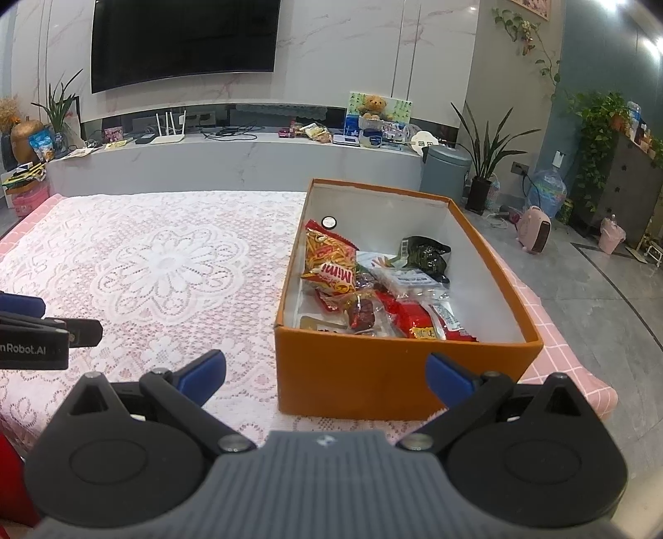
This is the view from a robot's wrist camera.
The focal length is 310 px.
Q: Any dark pack in view?
A: yes
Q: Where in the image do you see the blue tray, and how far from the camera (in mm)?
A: I don't see any blue tray in this image.
Q: Where in the image do you see the grey bin, and how far from the camera (in mm)?
A: (448, 166), 1395 millimeters
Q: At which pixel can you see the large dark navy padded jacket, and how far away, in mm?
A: I don't see any large dark navy padded jacket in this image.
